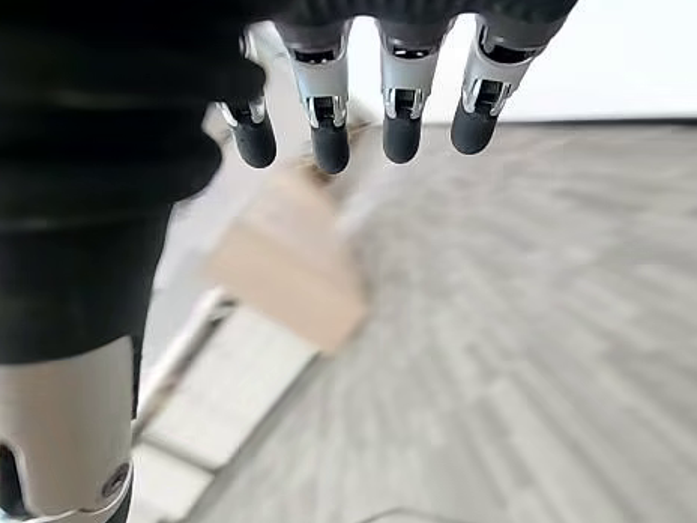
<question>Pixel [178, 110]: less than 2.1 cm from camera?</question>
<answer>No</answer>
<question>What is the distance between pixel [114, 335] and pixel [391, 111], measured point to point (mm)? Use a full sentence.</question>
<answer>The segment joining pixel [114, 335] and pixel [391, 111] has a length of 112 mm.</answer>
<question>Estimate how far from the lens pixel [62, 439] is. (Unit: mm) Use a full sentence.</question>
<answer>Pixel [62, 439] sits 90 mm from the camera.</answer>
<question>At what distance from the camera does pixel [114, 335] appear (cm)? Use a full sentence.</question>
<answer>From where the picture was taken, pixel [114, 335] is about 6.2 cm away.</answer>
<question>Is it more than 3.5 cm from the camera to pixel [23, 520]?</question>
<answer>Yes</answer>
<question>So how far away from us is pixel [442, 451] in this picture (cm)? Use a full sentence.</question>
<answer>Pixel [442, 451] is at a depth of 103.8 cm.</answer>
